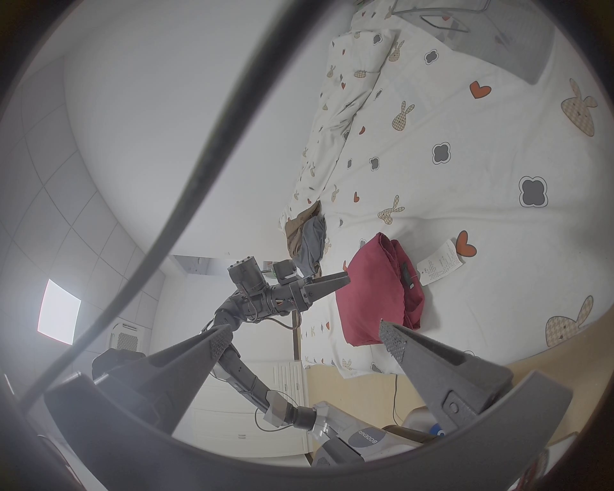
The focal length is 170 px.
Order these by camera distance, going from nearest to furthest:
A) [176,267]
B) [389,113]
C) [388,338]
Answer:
1. [388,338]
2. [389,113]
3. [176,267]

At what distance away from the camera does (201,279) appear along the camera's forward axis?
3094 mm

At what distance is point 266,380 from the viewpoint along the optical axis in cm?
203.8

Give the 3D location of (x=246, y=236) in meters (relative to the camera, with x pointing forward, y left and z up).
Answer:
(2.101, 0.785, 0.124)

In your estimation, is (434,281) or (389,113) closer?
(434,281)

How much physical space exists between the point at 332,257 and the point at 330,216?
0.669ft

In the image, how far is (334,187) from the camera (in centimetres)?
77.7

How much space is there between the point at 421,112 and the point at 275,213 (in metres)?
1.632

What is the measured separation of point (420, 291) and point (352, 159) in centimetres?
52.9

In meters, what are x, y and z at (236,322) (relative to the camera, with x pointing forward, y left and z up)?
(0.304, 0.142, -0.155)

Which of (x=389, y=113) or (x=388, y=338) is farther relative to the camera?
(x=389, y=113)

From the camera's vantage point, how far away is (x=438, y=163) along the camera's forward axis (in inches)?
9.54

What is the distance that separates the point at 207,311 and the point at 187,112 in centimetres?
308.9

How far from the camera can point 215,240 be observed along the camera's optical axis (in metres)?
2.136

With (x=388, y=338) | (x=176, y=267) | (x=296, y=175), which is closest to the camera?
(x=388, y=338)

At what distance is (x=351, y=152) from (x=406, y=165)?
1.104 ft

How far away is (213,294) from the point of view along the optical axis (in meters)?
2.952

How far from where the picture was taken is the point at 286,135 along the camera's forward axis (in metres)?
1.097

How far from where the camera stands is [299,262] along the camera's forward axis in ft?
2.999

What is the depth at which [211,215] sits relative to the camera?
172.9 cm

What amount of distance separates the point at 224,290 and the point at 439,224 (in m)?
3.499

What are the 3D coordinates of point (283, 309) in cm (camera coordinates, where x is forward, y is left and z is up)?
(29.3, 4.3, -11.8)

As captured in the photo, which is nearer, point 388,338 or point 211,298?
point 388,338
